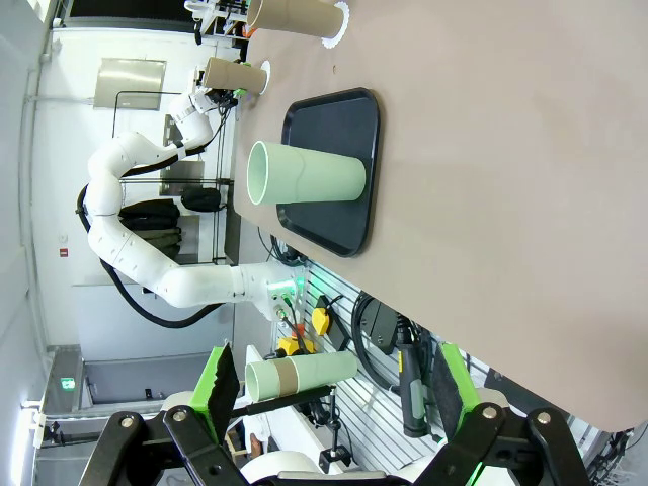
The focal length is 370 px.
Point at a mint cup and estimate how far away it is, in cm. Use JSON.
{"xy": [287, 174], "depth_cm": 45.8}
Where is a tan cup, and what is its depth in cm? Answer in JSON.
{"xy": [224, 75], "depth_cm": 83.9}
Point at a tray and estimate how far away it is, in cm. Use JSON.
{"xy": [338, 122], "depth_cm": 59.2}
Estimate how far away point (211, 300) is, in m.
0.980
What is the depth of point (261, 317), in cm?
374.1
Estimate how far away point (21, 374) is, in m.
2.764
